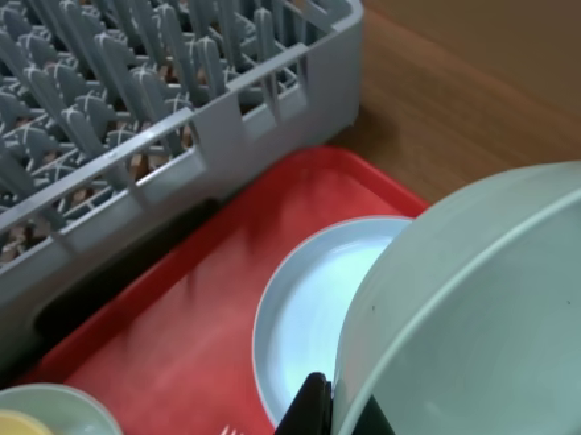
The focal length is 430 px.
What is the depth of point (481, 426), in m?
0.13
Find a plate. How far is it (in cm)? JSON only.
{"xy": [316, 281], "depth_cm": 30.7}
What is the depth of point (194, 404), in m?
0.27
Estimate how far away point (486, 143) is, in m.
0.39
